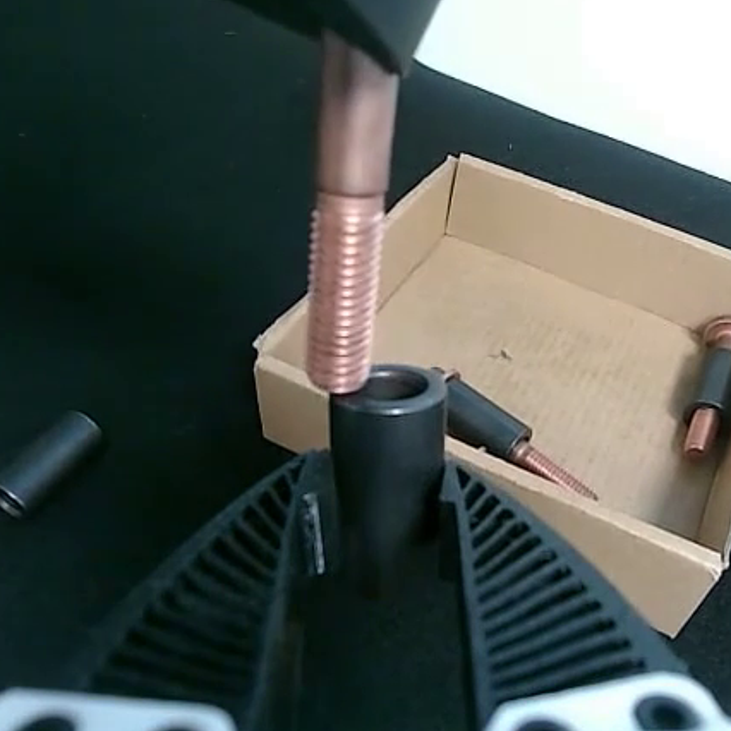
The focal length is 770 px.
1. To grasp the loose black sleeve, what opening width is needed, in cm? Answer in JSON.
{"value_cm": 1.6}
